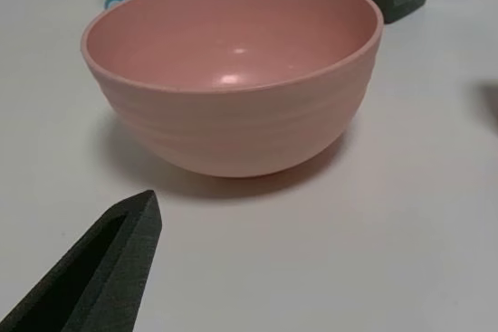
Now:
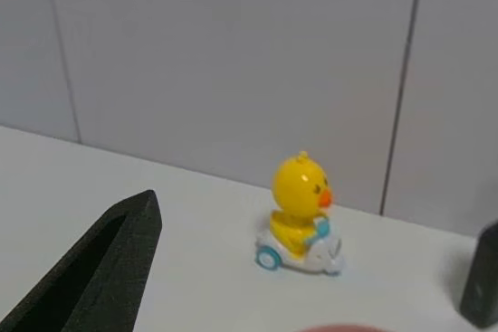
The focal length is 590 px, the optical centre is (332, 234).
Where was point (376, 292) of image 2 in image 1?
hidden
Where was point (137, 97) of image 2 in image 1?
out of view
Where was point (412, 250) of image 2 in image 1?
out of view
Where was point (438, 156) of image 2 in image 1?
out of view
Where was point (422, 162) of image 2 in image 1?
out of view
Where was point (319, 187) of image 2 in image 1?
out of view
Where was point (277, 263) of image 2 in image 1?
hidden
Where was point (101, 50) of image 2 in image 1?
out of view
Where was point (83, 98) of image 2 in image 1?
out of view
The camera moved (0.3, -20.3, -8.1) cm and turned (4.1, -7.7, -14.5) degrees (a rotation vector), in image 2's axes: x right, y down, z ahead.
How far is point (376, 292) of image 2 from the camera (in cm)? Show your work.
Same point in image 1: hidden, so can't triangulate
Estimated depth ≈ 58.7 cm
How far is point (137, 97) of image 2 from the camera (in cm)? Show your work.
Same point in image 1: out of view, so can't triangulate
Estimated depth ≈ 68.9 cm
